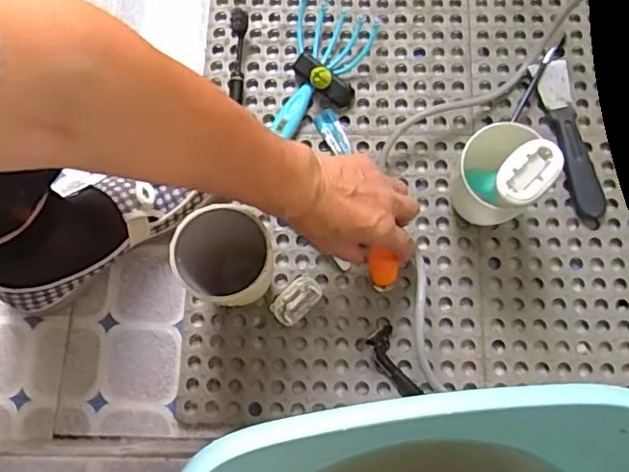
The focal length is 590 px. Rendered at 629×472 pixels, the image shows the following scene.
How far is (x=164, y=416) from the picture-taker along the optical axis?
55.3 centimetres

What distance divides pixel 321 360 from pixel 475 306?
158 mm

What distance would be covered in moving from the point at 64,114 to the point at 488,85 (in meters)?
0.48

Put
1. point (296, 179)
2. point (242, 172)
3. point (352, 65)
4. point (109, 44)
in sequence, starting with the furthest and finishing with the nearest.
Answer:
1. point (352, 65)
2. point (296, 179)
3. point (242, 172)
4. point (109, 44)

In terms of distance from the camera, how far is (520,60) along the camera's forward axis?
0.63 meters

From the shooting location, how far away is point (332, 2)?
65.3 cm

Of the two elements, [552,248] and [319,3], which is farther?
[319,3]

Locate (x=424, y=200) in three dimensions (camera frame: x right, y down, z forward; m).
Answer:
(0.111, -0.036, 0.595)

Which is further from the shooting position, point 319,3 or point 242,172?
point 319,3

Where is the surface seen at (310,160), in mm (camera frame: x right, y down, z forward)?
(-3, -57, 443)

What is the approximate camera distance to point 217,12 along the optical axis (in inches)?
25.72

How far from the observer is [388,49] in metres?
0.64

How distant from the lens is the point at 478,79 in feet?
2.05

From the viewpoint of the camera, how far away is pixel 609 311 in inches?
22.12

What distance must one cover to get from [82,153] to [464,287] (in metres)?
0.40

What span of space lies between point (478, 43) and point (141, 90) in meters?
0.47

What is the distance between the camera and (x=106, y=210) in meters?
0.51

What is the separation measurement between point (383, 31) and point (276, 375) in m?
0.38

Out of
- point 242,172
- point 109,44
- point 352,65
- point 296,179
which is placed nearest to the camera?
point 109,44

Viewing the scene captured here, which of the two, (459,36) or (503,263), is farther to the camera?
(459,36)

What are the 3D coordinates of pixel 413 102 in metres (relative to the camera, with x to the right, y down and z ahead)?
(0.105, -0.142, 0.622)

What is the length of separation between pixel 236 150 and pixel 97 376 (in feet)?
1.09

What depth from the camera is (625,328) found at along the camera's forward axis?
0.56 meters
